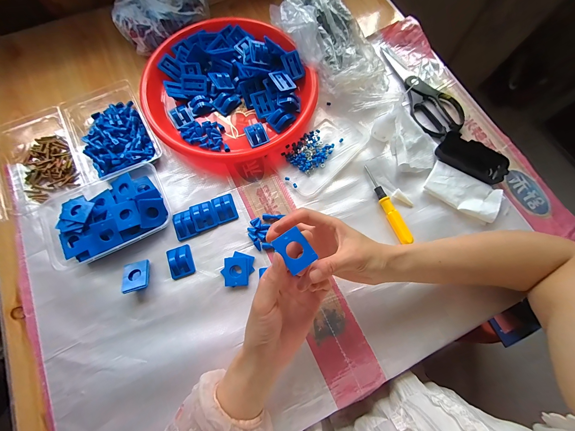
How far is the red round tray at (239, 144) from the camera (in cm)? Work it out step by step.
Endpoints: (139, 93), (319, 93)
Physical size: about 31.6 cm
Size in pixels = 319 - 139 = 180 px
Focal length: about 250 px
Distance from the camera = focal length * physical size / size in pixels = 250 * 31.6 / 180 = 43.9 cm
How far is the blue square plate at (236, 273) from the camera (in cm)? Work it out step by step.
Endpoints: (234, 257), (234, 287)
Physical size: about 4.4 cm
Size in pixels = 287 - 257 = 30 px
Distance from the camera = focal length * physical size / size in pixels = 250 * 4.4 / 30 = 36.7 cm
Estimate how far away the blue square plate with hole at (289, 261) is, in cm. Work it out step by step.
Endpoints: (282, 234), (306, 267)
Physical size: about 4.2 cm
Size in pixels = sqrt((306 - 282)^2 + (267 - 234)^2) = 41 px
Distance from the camera = focal length * physical size / size in pixels = 250 * 4.2 / 41 = 25.6 cm
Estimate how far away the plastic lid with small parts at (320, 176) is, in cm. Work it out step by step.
Endpoints: (358, 124), (294, 189)
Physical size: about 15.6 cm
Size in pixels = sqrt((358 - 294)^2 + (189 - 124)^2) = 91 px
Distance from the camera = focal length * physical size / size in pixels = 250 * 15.6 / 91 = 42.9 cm
